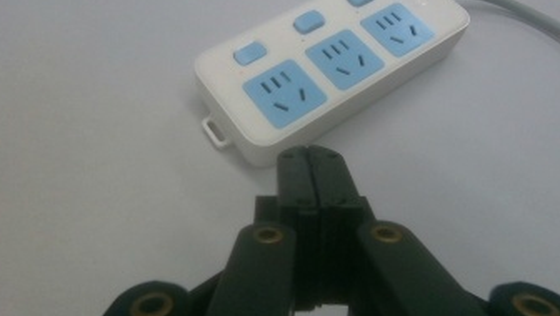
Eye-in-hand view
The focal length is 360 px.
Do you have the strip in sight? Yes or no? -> Yes.
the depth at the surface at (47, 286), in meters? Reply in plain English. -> Measured from the camera, the surface at (47, 286) is 0.172m away.
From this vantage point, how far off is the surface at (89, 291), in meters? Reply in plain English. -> The camera is separated from the surface at (89, 291) by 0.173m.
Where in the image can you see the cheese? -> I'd need a view that shows the cheese, and this one doesn't.
